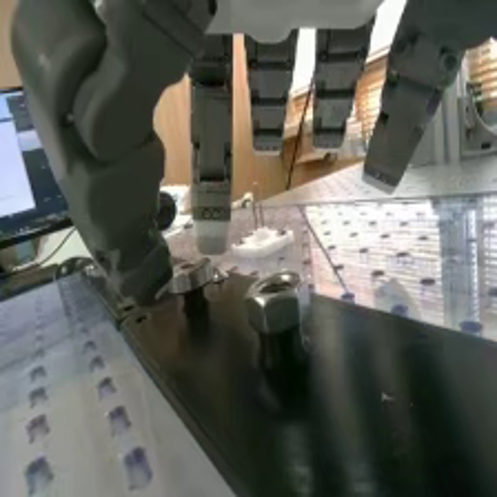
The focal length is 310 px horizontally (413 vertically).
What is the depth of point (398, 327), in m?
0.10
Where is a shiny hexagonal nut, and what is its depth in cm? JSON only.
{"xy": [278, 302], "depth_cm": 9.1}
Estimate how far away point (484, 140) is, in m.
0.38
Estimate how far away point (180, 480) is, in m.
0.08
